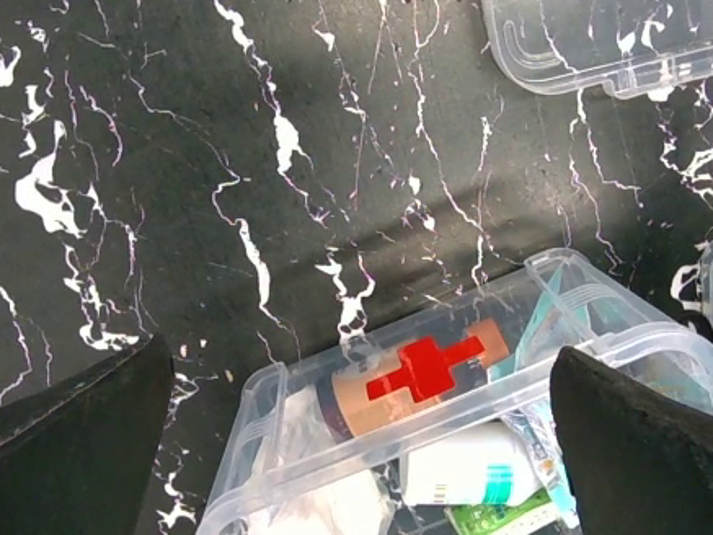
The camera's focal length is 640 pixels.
I want to know how far the point at column 70, row 74 is from the camera. Reply in plain English.

Somewhere near 306 mm.

From where this photo was taken, how far away is the point at column 642, row 286? Reply in plain English.

352 mm.

Which is closest to the camera between the point at column 2, row 92 and the point at column 54, row 426? Reply in plain English.

the point at column 54, row 426

Who's closer to the camera, the point at column 495, row 348 or the point at column 74, row 238? Reply in plain English.

The point at column 495, row 348 sits closer.

Camera-to-point at column 98, row 155 range? Reply in plain English.

About 318 mm.

